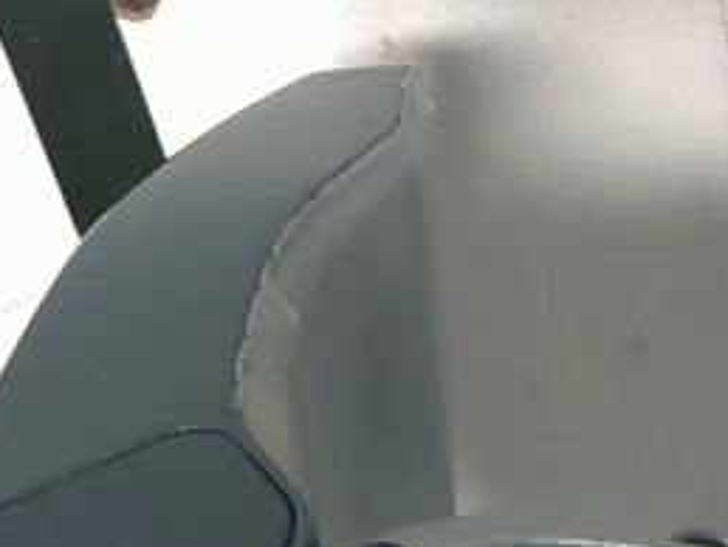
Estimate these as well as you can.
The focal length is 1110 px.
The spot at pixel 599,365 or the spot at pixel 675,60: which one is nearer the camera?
spot at pixel 675,60
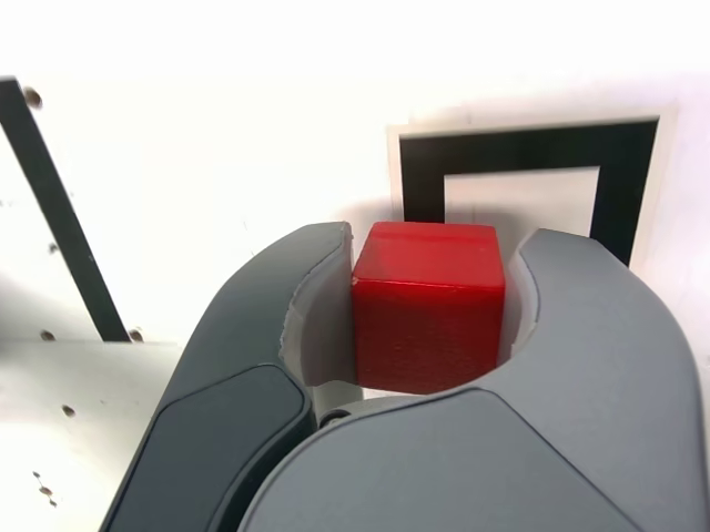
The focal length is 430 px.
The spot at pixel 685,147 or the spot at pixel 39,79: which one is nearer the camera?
spot at pixel 685,147
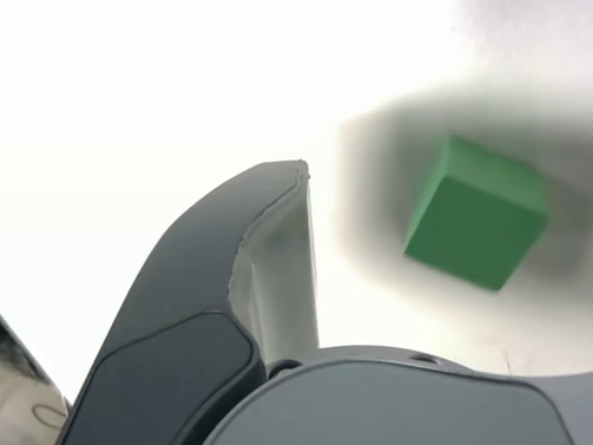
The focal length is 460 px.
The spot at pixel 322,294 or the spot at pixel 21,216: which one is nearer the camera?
spot at pixel 322,294
